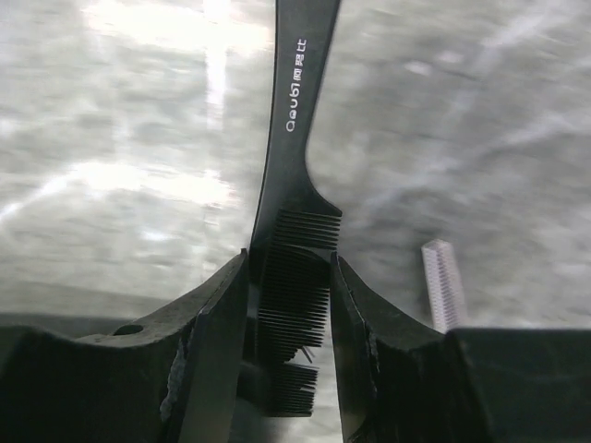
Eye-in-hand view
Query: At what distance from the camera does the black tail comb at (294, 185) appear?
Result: about 0.139 meters
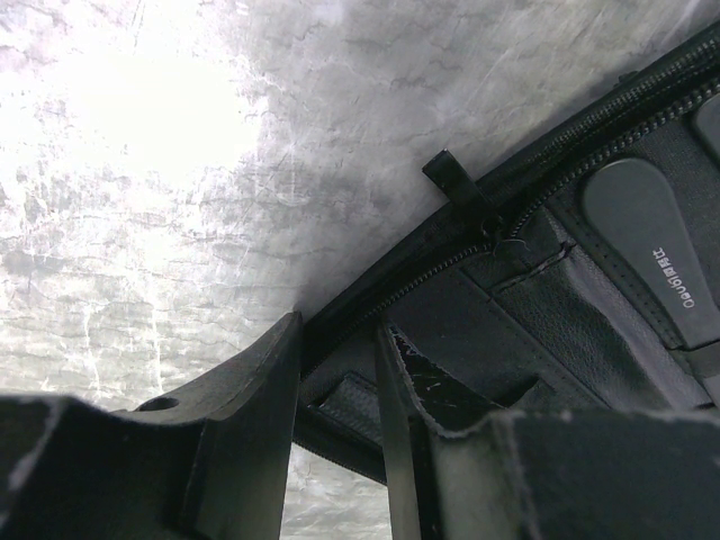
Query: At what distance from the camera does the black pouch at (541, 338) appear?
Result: about 0.161 meters
